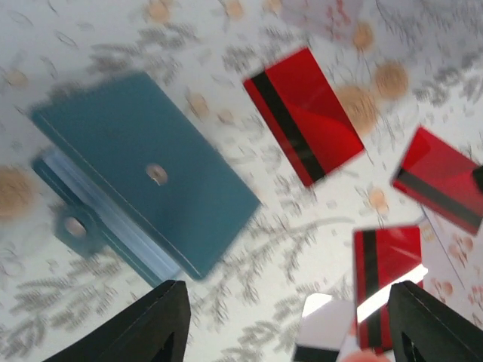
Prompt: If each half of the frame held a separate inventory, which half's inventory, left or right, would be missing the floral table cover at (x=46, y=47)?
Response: right

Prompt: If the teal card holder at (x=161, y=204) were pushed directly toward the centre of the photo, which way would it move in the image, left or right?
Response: right

